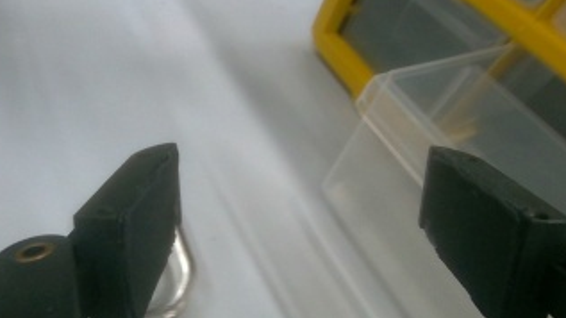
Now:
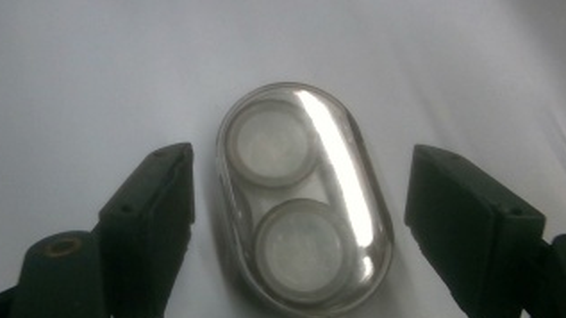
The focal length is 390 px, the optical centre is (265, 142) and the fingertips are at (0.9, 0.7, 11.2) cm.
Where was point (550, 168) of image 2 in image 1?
[299, 238]
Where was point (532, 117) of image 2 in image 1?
[287, 206]
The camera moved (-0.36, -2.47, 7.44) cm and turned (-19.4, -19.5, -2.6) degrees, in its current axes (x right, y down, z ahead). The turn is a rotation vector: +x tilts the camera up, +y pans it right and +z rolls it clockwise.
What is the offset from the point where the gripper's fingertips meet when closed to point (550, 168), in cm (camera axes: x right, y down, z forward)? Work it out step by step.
In image 1: (299, 238)
Lens distortion: small
With the camera's turn undone = (299, 238) rotated by (19.4, 19.5, 2.6) degrees = (439, 110)
Disparity in x = 439 - 550 = -111 px
Pixels from centre = 439 - 265 = 174 px
Depth = (focal length * move right - pixels from centre * move ahead) / disparity = (390 * (-0.36) - 174 * 7.44) / (-111) = (-140.4 - 1294.56) / (-111) = -1434.96 / (-111) = 12.9 cm
Right of the camera: about 9.6 cm
Down from the camera: about 0.9 cm
Offset = (right, down, depth) - fingertips = (9.6, 0.9, 12.9) - (0.9, 0.7, 11.2) = (8.7, 0.2, 1.7) cm
Between the fingers? no
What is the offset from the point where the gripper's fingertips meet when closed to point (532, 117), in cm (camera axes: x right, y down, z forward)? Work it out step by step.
In image 1: (287, 206)
Lens distortion: small
With the camera's turn undone = (287, 206) rotated by (19.4, 19.5, 2.6) degrees = (430, 75)
Disparity in x = 430 - 532 = -102 px
Pixels from centre = 430 - 265 = 165 px
Depth = (focal length * move right - pixels from centre * move ahead) / disparity = (390 * (-0.36) - 165 * 7.44) / (-102) = (-140.4 - 1227.6) / (-102) = -1368 / (-102) = 13.4 cm
Right of the camera = (x - centre x) * depth / focal length = (532 - 265) * 13.4 / 390 = 9.2 cm
Down from the camera = (y - centre y) * depth / focal length = (117 - 142) * 13.4 / 390 = -0.9 cm
Offset = (right, down, depth) - fingertips = (9.2, -0.9, 13.4) - (0.9, 0.7, 11.2) = (8.3, -1.6, 2.2) cm
Between the fingers? no
